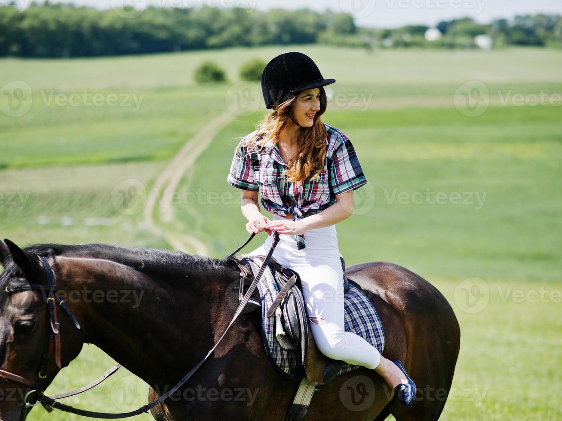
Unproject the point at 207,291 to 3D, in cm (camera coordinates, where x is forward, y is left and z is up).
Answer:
(390, 51, -57)

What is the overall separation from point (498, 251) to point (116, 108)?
38.2 m

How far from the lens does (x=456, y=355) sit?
535 centimetres

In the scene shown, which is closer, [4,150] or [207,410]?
[207,410]

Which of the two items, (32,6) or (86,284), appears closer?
(86,284)

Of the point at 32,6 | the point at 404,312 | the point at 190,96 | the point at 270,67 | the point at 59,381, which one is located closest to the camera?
the point at 270,67

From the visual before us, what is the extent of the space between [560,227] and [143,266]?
31396 millimetres

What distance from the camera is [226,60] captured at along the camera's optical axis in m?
69.5

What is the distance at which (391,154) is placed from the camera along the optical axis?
42339 millimetres

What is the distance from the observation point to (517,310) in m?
15.7

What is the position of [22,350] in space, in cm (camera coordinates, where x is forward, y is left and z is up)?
(306, 143, -77)

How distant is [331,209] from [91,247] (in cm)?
166

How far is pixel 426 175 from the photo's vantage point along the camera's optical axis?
38016 mm

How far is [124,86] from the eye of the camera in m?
56.4

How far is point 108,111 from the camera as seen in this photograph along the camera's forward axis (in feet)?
166

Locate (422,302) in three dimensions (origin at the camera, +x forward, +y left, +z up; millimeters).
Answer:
(5096, -1279, -837)

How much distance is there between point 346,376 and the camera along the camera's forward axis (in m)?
4.25

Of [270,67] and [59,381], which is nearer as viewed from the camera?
[270,67]

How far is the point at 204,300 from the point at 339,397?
132cm

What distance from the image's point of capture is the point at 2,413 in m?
3.04

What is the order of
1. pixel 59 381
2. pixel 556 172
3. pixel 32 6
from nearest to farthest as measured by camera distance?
pixel 59 381 < pixel 556 172 < pixel 32 6

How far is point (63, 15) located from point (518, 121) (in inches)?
1972

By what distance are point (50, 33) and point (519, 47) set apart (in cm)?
5764
